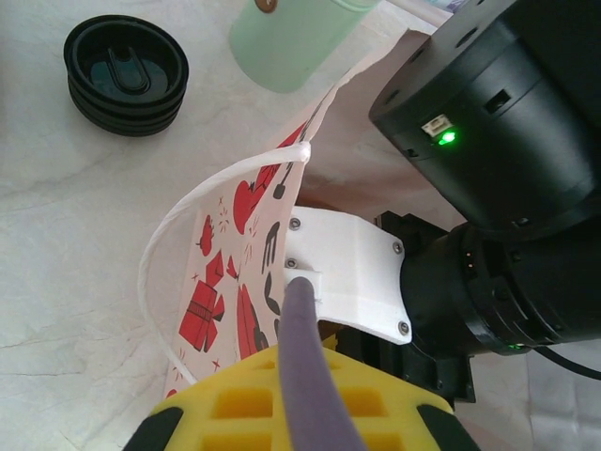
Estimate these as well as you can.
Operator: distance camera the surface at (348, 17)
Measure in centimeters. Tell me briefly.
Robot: It's 33.2 centimetres away.
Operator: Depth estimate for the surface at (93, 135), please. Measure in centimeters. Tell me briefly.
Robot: Close to 31.5 centimetres.
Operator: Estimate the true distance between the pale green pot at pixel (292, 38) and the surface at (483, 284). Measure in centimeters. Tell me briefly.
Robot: About 30.7 centimetres.
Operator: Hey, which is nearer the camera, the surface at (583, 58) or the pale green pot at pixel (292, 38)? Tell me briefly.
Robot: The surface at (583, 58) is closer.
